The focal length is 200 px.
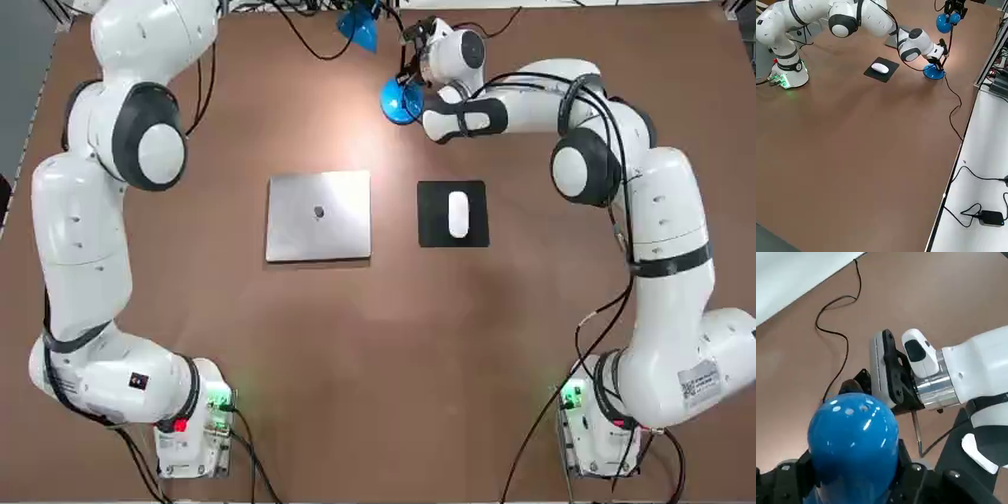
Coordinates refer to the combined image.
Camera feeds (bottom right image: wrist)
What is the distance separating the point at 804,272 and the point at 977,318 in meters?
0.61

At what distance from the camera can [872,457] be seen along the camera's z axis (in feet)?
0.35

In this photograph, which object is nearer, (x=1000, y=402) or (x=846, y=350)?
(x=1000, y=402)

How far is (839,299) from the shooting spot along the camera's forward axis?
563 mm

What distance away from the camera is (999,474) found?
53.2cm

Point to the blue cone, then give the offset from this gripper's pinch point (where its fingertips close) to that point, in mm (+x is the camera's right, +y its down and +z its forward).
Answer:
[853, 437], offset (2, -22, -49)

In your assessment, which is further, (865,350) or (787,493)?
(865,350)

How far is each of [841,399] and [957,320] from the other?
701 mm

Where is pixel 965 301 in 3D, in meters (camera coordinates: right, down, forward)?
(0.315, -0.290, 0.786)

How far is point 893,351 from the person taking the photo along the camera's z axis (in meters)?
0.27

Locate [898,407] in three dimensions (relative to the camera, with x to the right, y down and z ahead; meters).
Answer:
(0.023, 0.042, 0.292)

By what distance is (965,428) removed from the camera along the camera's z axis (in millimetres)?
547

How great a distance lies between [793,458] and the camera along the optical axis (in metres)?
0.37

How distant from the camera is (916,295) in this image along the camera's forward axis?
0.69 meters

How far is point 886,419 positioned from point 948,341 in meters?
0.60

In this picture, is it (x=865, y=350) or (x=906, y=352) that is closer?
(x=906, y=352)

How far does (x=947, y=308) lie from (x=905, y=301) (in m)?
0.17

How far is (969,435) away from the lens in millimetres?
533
